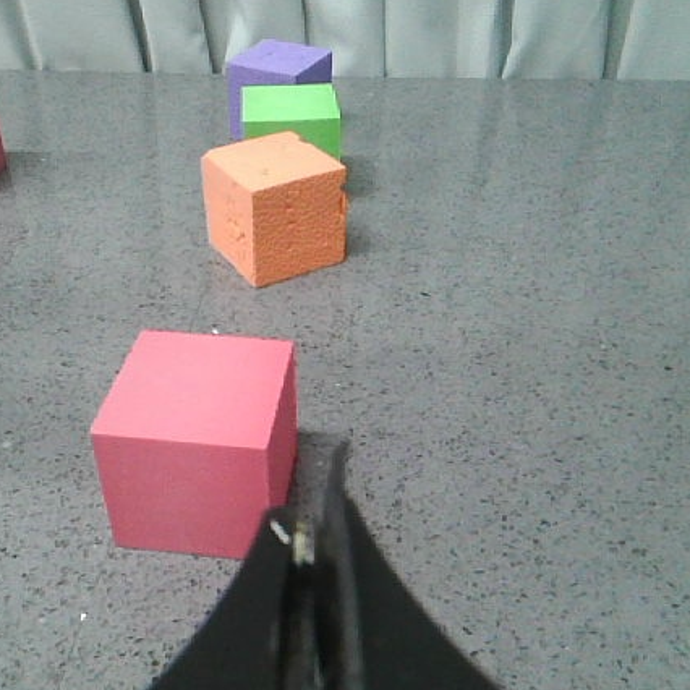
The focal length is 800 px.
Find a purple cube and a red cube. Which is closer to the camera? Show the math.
Purple cube: at (274, 62), depth ≈ 58.0 cm
Red cube: at (195, 426), depth ≈ 27.2 cm
Compare the depths: 27.2 < 58.0
Closer: red cube
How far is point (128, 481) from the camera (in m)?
0.28
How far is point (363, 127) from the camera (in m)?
0.63
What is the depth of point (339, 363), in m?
0.39
